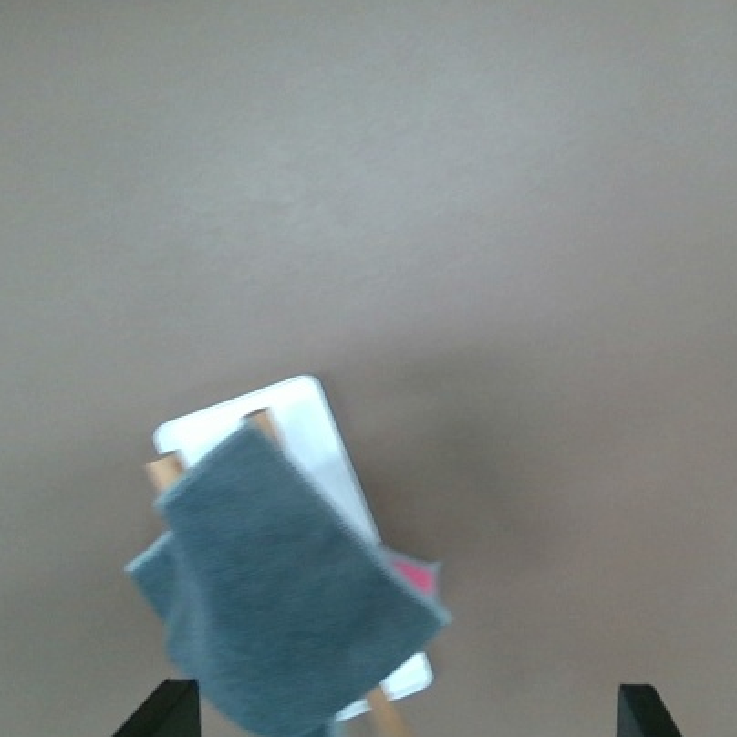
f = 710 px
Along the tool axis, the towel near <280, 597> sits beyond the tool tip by 175 millimetres.
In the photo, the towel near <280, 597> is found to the left of the gripper.
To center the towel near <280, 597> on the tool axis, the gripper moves 76 millimetres left and 35 millimetres down.
